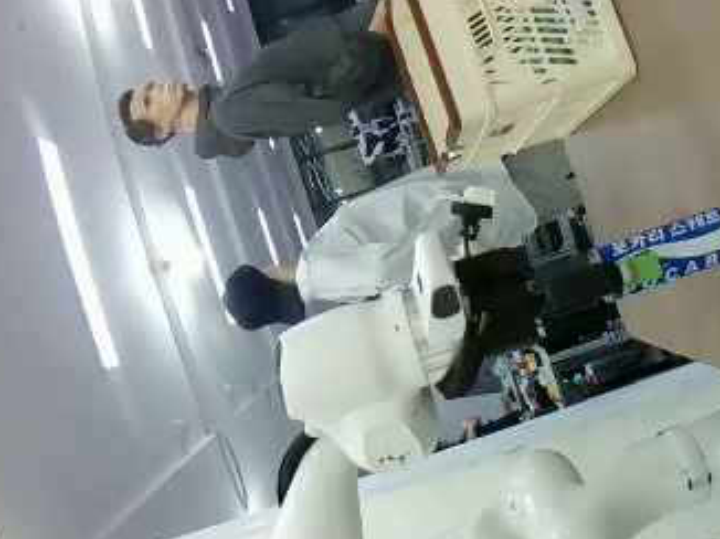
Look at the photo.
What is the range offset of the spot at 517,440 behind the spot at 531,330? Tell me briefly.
I'd say 1.347 metres.
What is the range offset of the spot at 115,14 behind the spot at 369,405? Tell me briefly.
I'd say 4.268 metres.
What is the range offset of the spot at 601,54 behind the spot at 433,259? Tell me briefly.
I'd say 0.133 metres.
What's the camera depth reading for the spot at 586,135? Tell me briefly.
Somewhere near 1.048 metres.
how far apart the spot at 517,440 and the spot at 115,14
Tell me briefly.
Just about 4.166 metres.
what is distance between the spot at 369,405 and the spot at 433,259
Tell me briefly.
Straight line: 0.134 metres.
